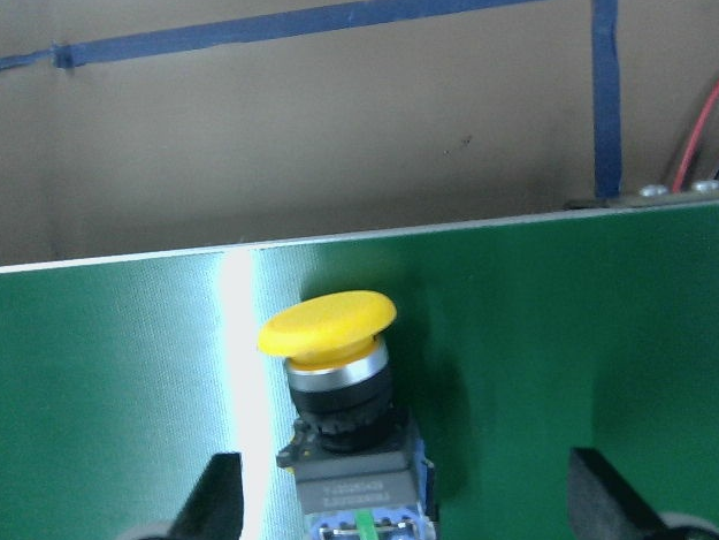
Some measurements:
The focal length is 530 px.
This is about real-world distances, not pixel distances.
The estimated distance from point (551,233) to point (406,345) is 0.055 m.
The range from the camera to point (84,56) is 0.243 m.
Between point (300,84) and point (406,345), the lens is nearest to point (406,345).
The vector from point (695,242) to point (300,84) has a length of 0.160 m.
